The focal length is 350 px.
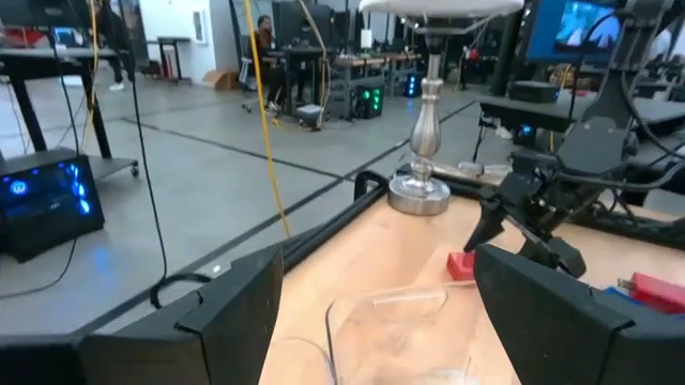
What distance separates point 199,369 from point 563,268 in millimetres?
464

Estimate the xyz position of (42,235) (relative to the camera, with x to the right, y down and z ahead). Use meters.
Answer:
(-1.620, 0.211, 1.834)

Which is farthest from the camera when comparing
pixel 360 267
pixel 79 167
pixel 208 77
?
pixel 208 77

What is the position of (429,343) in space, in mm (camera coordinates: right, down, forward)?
(95, 166, 389)

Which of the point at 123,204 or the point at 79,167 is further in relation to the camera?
the point at 123,204

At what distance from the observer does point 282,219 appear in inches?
90.60

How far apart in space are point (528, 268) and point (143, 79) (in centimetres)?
782.4

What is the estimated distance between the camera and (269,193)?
2.65 meters

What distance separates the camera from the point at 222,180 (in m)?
2.82

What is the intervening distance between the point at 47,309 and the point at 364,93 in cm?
418.9

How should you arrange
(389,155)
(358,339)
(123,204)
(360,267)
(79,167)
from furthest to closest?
(389,155) > (123,204) > (79,167) > (360,267) > (358,339)

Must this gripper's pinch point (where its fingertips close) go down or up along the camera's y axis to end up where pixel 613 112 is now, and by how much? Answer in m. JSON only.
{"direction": "up", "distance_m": 0.131}

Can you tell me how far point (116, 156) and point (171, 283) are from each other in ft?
7.32

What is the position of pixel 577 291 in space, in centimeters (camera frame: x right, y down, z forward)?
(4.9, 2.0, 7.2)

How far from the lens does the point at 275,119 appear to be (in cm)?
466.0

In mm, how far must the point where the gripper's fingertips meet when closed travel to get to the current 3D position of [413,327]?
337

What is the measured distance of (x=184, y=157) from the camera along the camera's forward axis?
3273 millimetres

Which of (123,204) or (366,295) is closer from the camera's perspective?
(366,295)

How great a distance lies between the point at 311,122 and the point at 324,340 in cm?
412.6

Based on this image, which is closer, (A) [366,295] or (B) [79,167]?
(A) [366,295]

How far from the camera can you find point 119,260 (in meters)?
1.82

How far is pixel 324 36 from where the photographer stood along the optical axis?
4506 millimetres

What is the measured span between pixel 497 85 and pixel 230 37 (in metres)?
5.87

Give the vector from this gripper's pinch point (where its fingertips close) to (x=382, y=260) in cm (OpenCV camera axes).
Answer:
(4.7, 7.9, 42.2)

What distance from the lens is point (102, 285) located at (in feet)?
5.38

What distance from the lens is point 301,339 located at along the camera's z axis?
0.39m

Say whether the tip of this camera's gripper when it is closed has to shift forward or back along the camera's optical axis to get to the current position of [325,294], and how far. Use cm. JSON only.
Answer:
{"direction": "forward", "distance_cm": 34.6}
